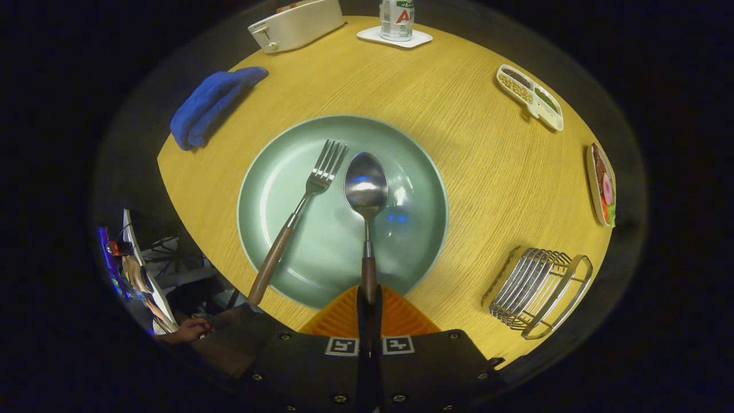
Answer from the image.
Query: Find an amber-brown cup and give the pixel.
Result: I'd need a view that shows the amber-brown cup, and this one doesn't.
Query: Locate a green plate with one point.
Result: (269,189)
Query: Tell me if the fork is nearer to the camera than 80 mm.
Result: no
